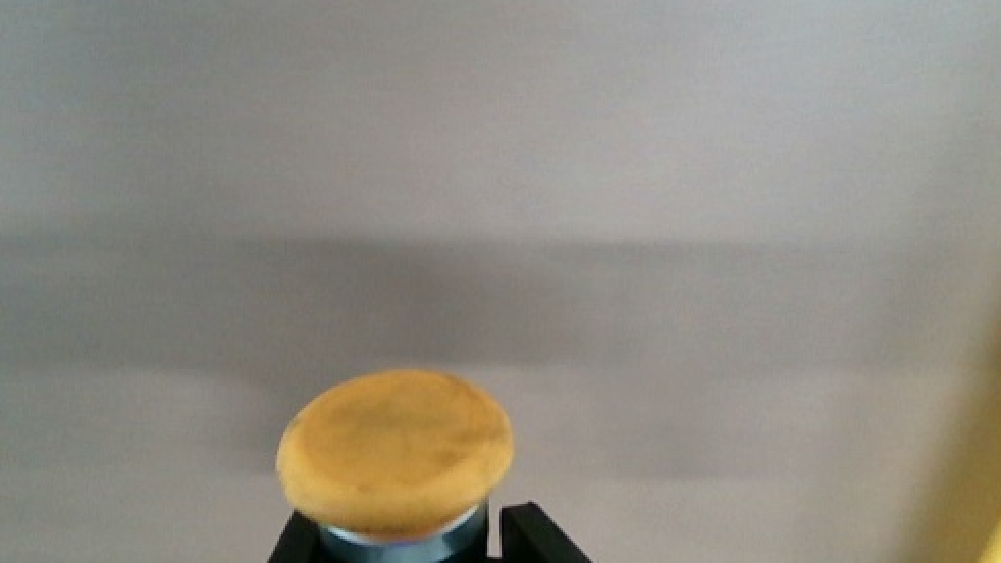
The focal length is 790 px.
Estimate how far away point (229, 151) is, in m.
0.19
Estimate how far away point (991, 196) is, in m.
0.19
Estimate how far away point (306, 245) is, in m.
0.20
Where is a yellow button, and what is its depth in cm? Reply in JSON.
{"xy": [390, 453], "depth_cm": 11.9}
